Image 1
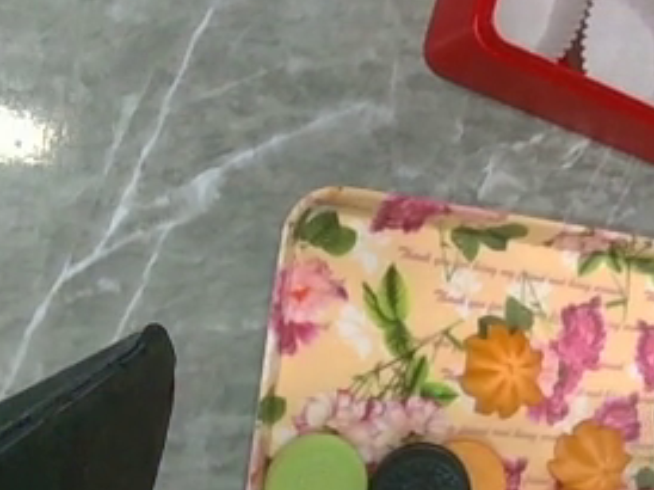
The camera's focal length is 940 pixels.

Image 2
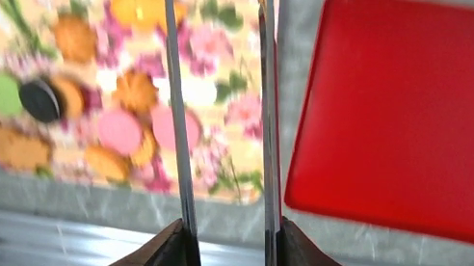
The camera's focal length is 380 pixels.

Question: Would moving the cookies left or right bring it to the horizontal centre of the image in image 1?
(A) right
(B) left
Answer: (B) left

